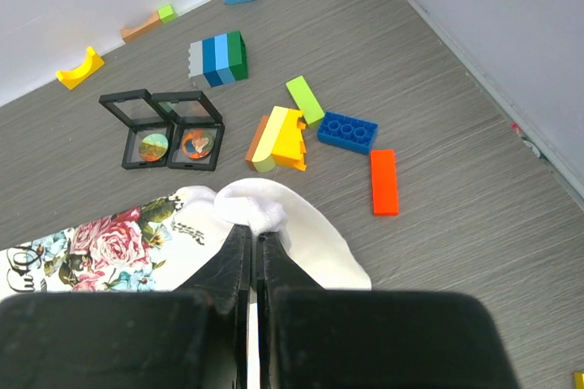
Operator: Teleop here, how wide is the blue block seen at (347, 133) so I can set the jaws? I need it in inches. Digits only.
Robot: 1.5
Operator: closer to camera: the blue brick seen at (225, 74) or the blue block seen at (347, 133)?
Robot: blue block
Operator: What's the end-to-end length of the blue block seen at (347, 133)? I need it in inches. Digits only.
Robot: 2.6
